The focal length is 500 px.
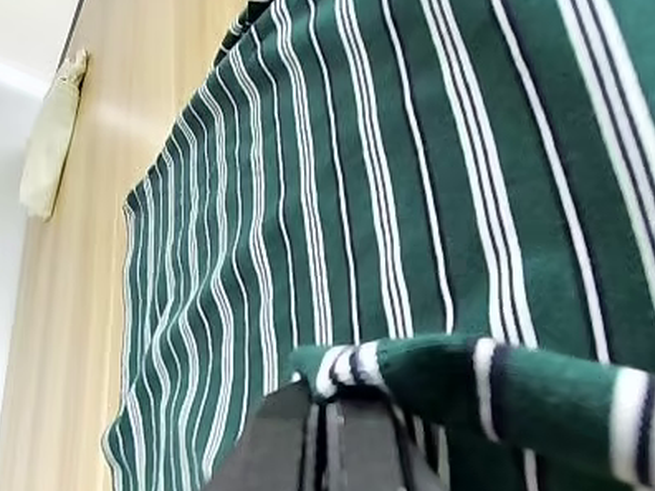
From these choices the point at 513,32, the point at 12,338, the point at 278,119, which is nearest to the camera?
the point at 513,32

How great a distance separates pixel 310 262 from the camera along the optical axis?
0.603ft

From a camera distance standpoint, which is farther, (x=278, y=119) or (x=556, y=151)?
(x=278, y=119)

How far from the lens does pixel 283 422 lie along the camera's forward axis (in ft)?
0.219

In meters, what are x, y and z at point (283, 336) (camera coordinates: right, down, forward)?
(-0.016, 0.034, 0.184)

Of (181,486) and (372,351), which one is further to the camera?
(181,486)

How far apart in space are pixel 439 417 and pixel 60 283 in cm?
56.2

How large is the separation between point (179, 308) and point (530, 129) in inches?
7.79

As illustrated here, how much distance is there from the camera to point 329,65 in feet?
0.676

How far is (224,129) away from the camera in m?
0.278

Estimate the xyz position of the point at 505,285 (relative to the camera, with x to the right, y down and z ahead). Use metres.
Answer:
(0.042, 0.010, 0.118)

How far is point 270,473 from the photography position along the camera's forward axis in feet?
0.187

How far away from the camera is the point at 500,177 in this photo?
13.4 cm

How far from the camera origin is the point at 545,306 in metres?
0.095

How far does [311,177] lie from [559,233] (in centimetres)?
10.1

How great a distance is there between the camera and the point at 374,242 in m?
0.160

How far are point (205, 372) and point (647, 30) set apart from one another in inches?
7.21

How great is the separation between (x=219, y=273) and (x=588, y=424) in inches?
7.56

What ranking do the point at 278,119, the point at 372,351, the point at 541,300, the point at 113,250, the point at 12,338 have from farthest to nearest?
the point at 12,338, the point at 113,250, the point at 278,119, the point at 541,300, the point at 372,351

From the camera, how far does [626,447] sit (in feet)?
0.195

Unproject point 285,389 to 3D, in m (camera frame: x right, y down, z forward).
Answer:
(-0.007, 0.022, 0.076)

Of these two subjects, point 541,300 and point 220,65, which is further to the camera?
point 220,65

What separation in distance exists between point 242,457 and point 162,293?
0.815 feet
